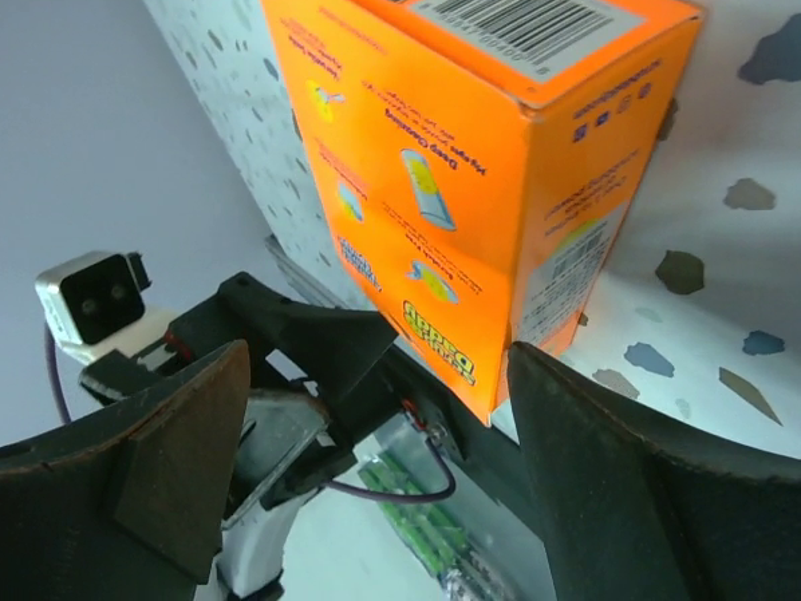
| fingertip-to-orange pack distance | 8.1 centimetres |
